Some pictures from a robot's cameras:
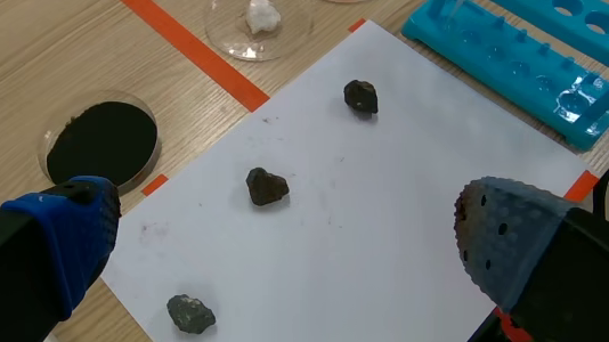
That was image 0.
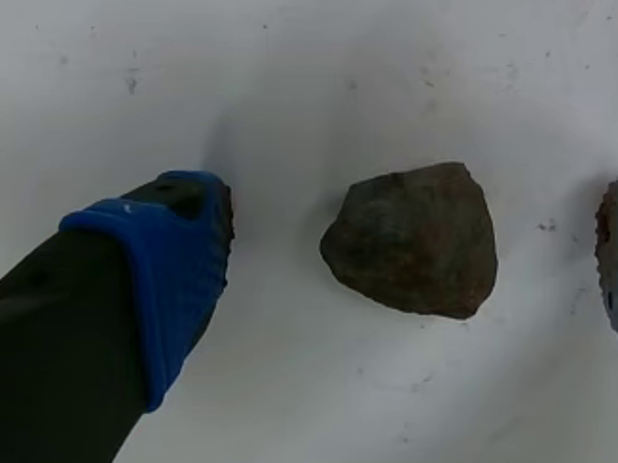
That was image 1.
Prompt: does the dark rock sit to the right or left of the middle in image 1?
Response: Right

